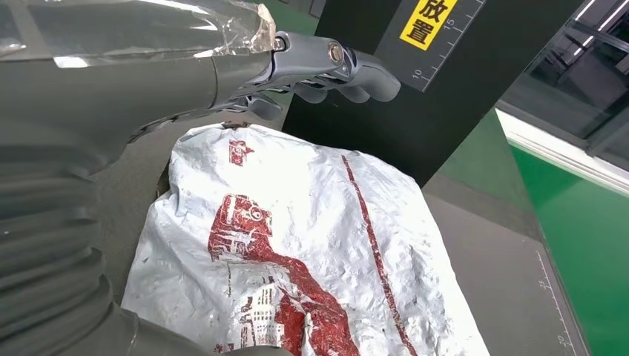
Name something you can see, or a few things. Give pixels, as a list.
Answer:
- black column (445, 89)
- parcel (311, 244)

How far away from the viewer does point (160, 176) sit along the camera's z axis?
22.3cm

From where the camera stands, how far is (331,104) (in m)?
0.271

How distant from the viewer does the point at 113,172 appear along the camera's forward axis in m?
0.211
